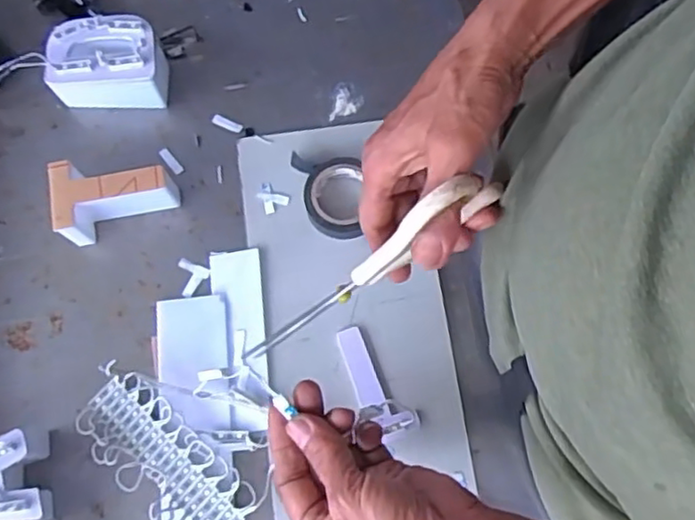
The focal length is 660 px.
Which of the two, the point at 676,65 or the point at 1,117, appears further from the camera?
the point at 1,117

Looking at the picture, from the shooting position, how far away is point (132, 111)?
0.54 meters

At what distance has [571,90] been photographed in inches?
13.87

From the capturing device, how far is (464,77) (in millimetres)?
339

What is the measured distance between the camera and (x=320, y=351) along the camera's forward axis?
0.48 metres

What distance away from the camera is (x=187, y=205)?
0.51 m

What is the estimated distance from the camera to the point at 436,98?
0.35 meters

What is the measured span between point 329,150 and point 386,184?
0.15 m

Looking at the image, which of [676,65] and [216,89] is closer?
[676,65]

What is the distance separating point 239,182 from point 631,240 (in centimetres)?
33.2

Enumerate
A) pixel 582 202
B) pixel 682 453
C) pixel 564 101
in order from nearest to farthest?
1. pixel 682 453
2. pixel 582 202
3. pixel 564 101

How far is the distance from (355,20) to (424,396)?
0.32 meters

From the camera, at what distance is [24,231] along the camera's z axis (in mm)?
512

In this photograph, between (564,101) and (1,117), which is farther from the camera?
(1,117)

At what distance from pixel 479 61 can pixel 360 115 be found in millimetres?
198

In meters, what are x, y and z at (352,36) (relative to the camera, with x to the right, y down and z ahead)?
(0.004, -0.189, 0.556)

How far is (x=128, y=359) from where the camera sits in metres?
0.48

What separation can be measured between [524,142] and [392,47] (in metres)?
0.19

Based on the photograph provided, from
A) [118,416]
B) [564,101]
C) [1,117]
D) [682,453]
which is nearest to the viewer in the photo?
[682,453]

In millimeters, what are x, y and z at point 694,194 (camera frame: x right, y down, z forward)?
(133, -25, 252)

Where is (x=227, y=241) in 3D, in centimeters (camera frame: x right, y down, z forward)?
(-9.2, -1.4, 50.7)

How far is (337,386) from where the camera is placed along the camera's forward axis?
0.47 meters
